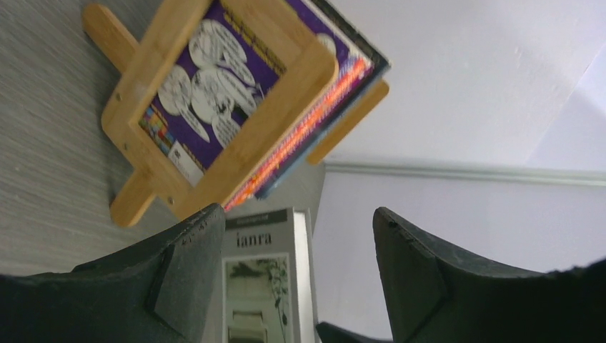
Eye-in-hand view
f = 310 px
What's the additional depth of point (512, 145) compared with point (72, 171)? Answer in cm.
=> Around 50.4 centimetres
What's the additional depth of point (457, 146) compared with point (147, 33)? Answer in cm.
=> Around 57.7 centimetres
What's the additional depth of point (106, 121) compared with point (418, 251)? Answer in cm.
=> Around 20.9 centimetres
Estimate how far from the lens point (563, 179) is. Answer in cm.
=> Around 84.8 centimetres
In the actual world, point (457, 146) is how far from point (418, 251)? Answer in cm.
=> Around 84.9 centimetres
